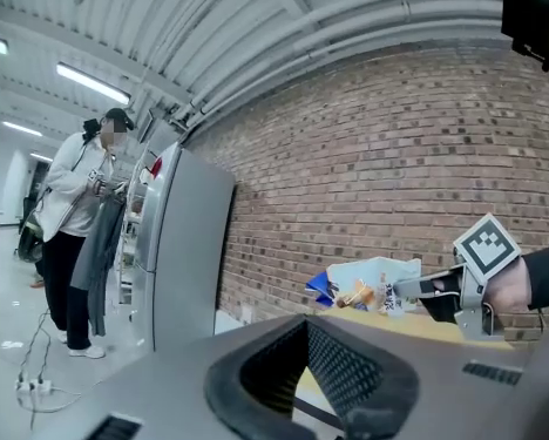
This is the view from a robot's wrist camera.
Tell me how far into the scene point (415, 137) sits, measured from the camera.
701 mm
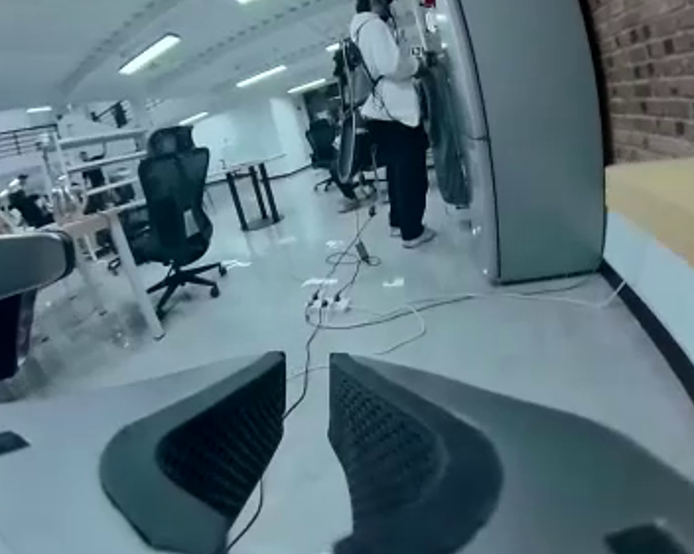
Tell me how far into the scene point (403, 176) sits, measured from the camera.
1831 mm
